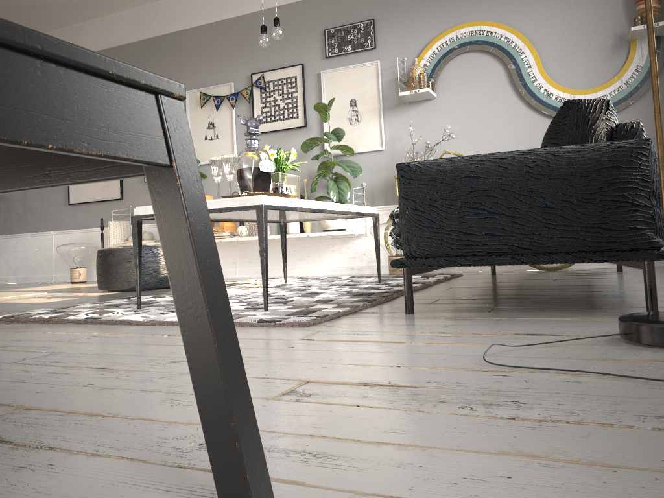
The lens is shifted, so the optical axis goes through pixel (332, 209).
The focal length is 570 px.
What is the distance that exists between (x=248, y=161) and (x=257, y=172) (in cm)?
6

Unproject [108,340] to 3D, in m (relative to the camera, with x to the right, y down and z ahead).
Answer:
(-0.75, 0.44, 1.93)

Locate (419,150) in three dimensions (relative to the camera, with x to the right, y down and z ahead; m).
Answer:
(0.74, -0.50, 4.85)

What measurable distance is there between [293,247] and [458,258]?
3442 mm

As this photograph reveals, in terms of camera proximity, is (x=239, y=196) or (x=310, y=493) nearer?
(x=310, y=493)

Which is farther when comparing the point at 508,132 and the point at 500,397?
the point at 508,132

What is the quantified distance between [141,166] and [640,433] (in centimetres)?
75

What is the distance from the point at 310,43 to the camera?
5.43 meters

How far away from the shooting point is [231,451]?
54 cm

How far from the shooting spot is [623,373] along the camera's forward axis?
3.73ft

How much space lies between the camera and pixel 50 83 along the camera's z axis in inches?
17.4

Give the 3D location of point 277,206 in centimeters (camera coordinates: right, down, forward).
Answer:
(-24, -1, 254)

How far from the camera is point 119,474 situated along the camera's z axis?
2.44 feet

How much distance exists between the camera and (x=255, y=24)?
569 centimetres

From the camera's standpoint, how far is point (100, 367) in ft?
4.81

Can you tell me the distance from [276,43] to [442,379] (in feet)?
16.1

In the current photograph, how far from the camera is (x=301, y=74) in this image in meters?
5.43

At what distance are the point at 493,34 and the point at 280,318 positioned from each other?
11.4 feet

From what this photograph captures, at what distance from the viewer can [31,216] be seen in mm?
6923

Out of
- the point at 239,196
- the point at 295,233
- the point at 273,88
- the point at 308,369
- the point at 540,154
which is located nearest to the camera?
the point at 308,369

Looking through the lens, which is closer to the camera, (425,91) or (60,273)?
(425,91)

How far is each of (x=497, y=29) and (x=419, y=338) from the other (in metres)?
3.70

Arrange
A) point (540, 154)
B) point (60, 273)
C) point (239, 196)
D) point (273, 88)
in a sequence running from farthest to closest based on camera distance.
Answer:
1. point (60, 273)
2. point (273, 88)
3. point (239, 196)
4. point (540, 154)
